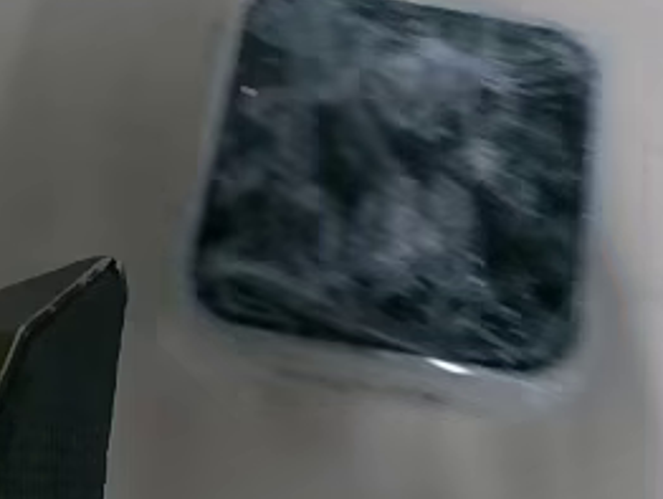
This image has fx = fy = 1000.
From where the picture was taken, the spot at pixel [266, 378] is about 0.11 meters away.
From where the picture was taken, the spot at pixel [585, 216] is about 0.11 meters away.
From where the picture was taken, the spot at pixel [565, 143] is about 0.11 meters away.
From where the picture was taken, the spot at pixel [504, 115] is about 0.11 meters away.
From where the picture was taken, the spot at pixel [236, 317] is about 0.10 meters away.
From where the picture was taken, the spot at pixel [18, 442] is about 0.07 meters away.
